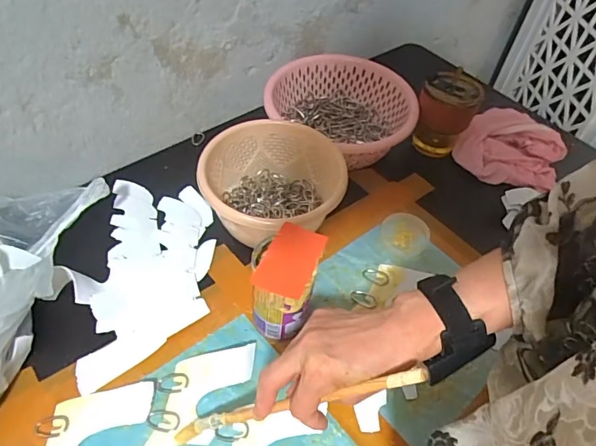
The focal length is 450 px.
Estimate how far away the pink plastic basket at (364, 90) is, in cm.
70.6
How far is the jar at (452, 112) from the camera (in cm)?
69.5
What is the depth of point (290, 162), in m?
0.53
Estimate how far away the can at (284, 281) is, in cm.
48.7
